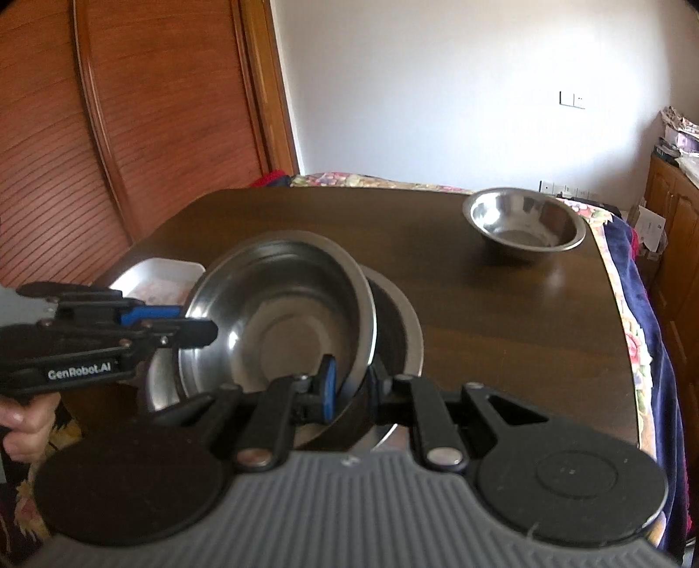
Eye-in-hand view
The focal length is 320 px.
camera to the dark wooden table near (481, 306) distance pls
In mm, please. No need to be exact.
Roughly 252 mm
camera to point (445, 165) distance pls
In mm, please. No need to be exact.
Roughly 1976 mm
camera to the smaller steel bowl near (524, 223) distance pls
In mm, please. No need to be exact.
Roughly 324 mm
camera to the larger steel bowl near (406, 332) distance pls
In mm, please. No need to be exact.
Roughly 147 mm
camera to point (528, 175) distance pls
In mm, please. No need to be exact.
Roughly 1740 mm
